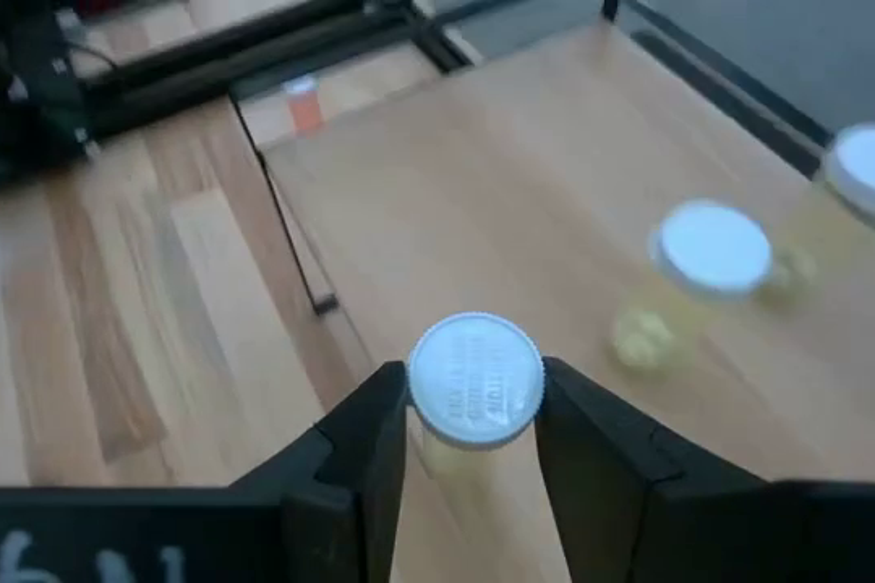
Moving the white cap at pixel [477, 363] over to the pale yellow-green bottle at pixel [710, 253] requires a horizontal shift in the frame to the right.
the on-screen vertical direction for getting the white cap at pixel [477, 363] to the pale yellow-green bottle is up
